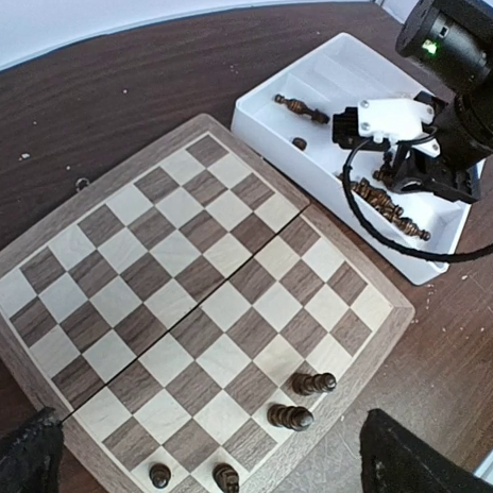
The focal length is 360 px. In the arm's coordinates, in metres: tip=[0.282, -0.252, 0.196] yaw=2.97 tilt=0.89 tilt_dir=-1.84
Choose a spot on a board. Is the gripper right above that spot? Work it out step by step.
Board: pixel (158, 311)
Spot straight below the gripper: (185, 419)
Error right in the image ≈ -0.023 m
Error up in the image ≈ 0.079 m
Image right, in the arm's axes = (cos(yaw), sin(yaw)) = (cos(2.97), sin(2.97)) = (-0.985, 0.171)
Image up, in the arm's axes = (-sin(yaw), cos(yaw)) = (-0.171, -0.985)
Move = error right × image right + error up × image up = -0.023 × (-0.985, 0.171) + 0.079 × (-0.171, -0.985) = (0.009, -0.082) m
Goal = tip + move = (0.282, -0.252) + (0.009, -0.082) = (0.291, -0.334) m
Length of the move = √(0.009² + (-0.082)²) = 0.082 m
Lined up (within 0.02 m)? 0.082 ≥ 0.02, so no
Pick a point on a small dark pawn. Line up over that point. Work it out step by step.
Small dark pawn: pixel (160, 474)
Spot straight below the gripper: (185, 419)
Error right in the image ≈ -0.017 m
Error up in the image ≈ -0.039 m
Image right, in the arm's axes = (cos(yaw), sin(yaw)) = (cos(2.97), sin(2.97)) = (-0.985, 0.171)
Image up, in the arm's axes = (-sin(yaw), cos(yaw)) = (-0.171, -0.985)
Move = error right × image right + error up × image up = -0.017 × (-0.985, 0.171) + (-0.039) × (-0.171, -0.985) = (0.023, 0.036) m
Goal = tip + move = (0.282, -0.252) + (0.023, 0.036) = (0.305, -0.216) m
Length of the move = √(0.023² + 0.036²) = 0.043 m
Lined up before the move (within 0.02 m)? 0.043 ≥ 0.02, so no
